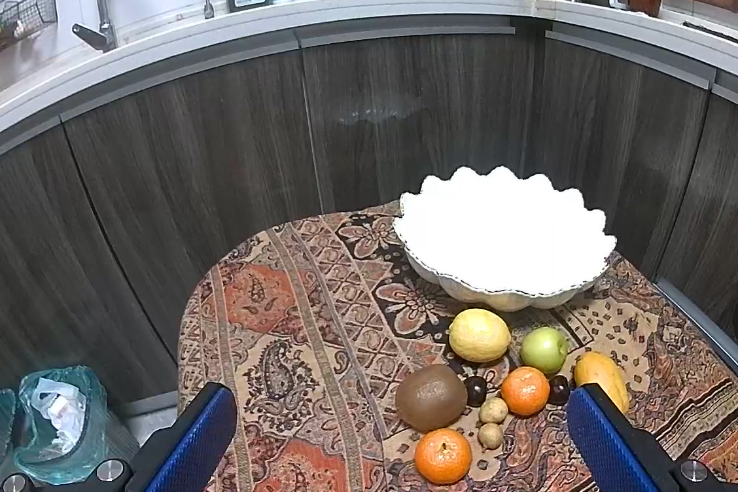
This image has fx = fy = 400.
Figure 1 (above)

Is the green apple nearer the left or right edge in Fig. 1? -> right
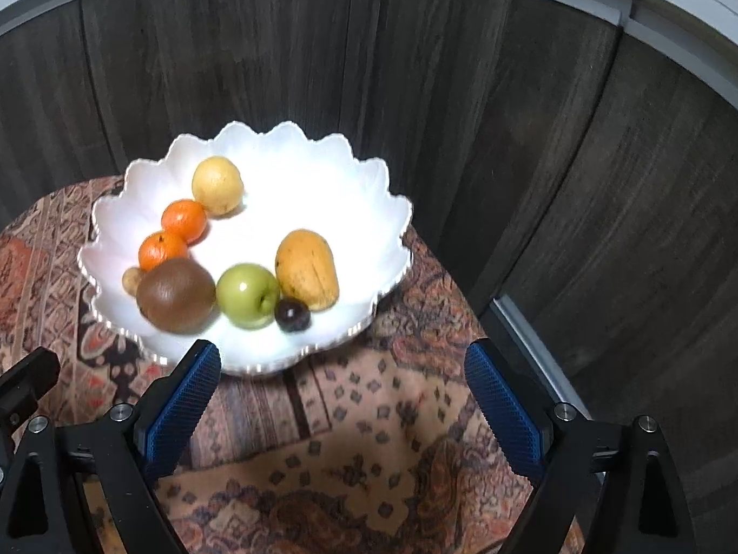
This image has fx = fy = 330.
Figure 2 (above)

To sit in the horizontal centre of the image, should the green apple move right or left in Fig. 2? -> right
